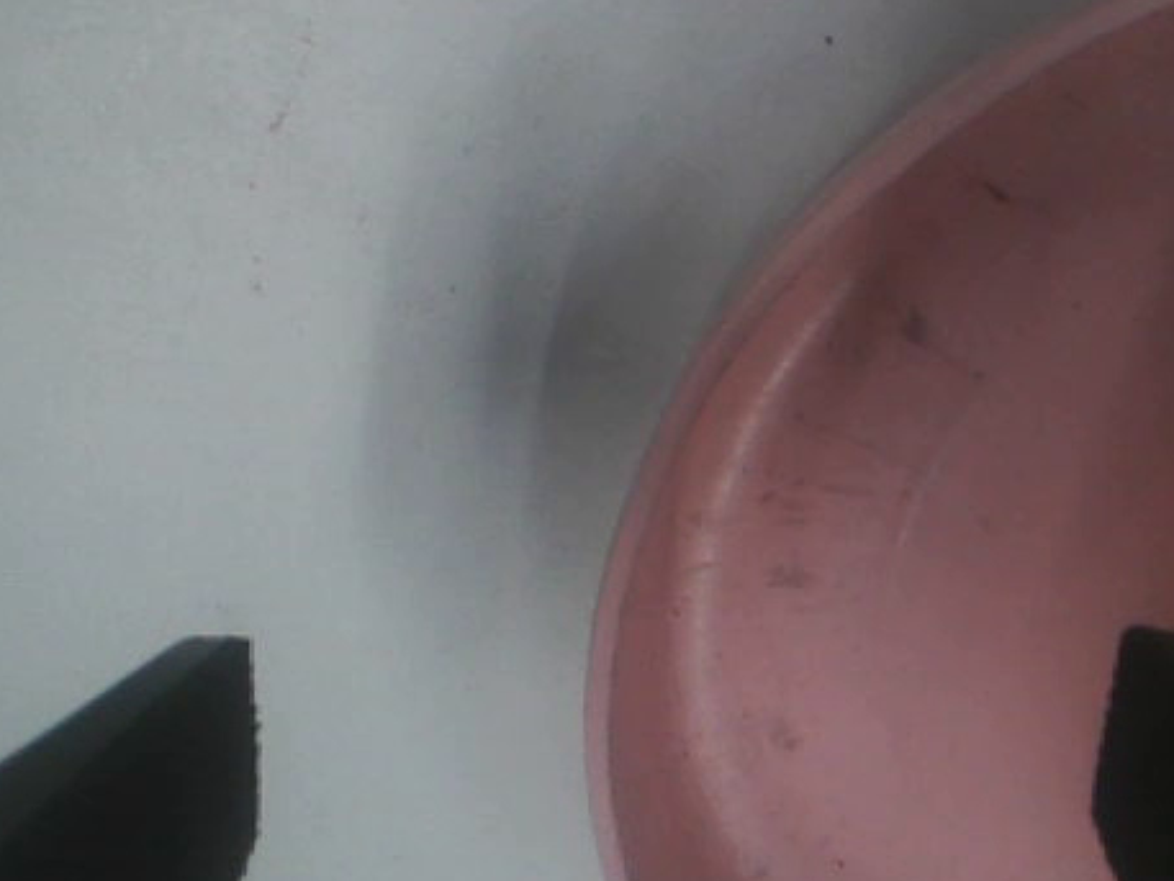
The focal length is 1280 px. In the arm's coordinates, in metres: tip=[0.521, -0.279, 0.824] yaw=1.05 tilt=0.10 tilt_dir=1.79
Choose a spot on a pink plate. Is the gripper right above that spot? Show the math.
Pink plate: at (992, 430)
Spot straight below the gripper: (652, 554)
Offset right in the image ≈ 0.043 m
Offset up in the image ≈ 0.014 m
Image right, in the arm's axes = (cos(yaw), sin(yaw)) = (cos(1.05), sin(1.05)) = (0.498, 0.867)
Image up, in the arm's axes = (-sin(yaw), cos(yaw)) = (-0.867, 0.498)
Move = offset right × image right + offset up × image up = 0.043 × (0.498, 0.867) + 0.014 × (-0.867, 0.498) = (0.009, 0.044) m
New position = tip + move = (0.521, -0.279) + (0.009, 0.044) = (0.530, -0.235) m
Length of the move = √(0.009² + 0.044²) = 0.045 m
Lined up (within 0.02 m)? 0.045 ≥ 0.02, so no
